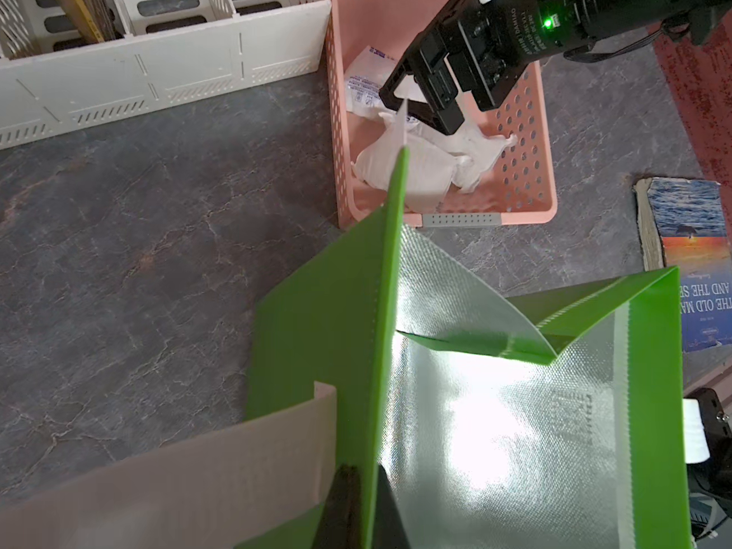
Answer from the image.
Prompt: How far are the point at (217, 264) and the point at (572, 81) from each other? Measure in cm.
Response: 49.7

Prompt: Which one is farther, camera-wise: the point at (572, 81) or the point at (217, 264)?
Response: point at (572, 81)

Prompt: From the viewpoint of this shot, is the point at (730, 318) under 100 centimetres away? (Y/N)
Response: Y

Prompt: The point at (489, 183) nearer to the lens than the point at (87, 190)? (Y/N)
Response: N

